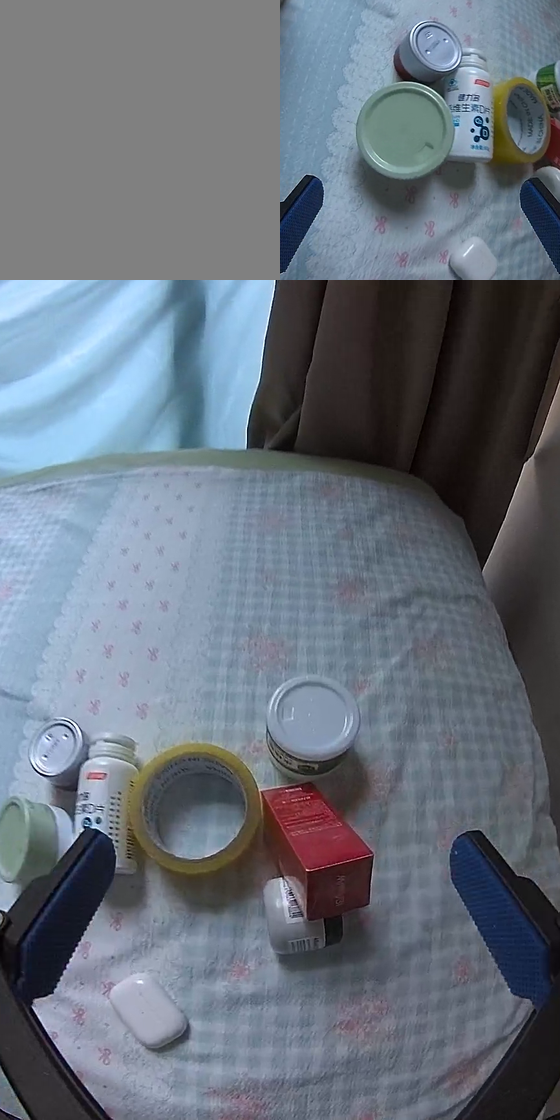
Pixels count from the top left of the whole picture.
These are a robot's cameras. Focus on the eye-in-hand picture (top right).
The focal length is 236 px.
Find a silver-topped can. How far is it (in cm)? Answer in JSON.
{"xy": [432, 51], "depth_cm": 17.4}
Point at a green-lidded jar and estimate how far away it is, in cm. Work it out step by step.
Position in the image: (406, 130)
Edges: (355, 130), (454, 130)
Apparent size = 454 - 355 = 99 px
Real size: about 5.8 cm
Depth = focal length * real size / apparent size = 236 * 5.8 / 99 = 13.8 cm
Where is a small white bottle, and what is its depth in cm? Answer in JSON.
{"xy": [556, 181], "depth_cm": 21.7}
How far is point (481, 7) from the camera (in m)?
0.267
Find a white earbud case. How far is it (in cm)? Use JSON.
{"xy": [473, 262], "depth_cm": 17.4}
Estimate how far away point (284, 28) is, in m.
0.155
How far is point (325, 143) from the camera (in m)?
0.157
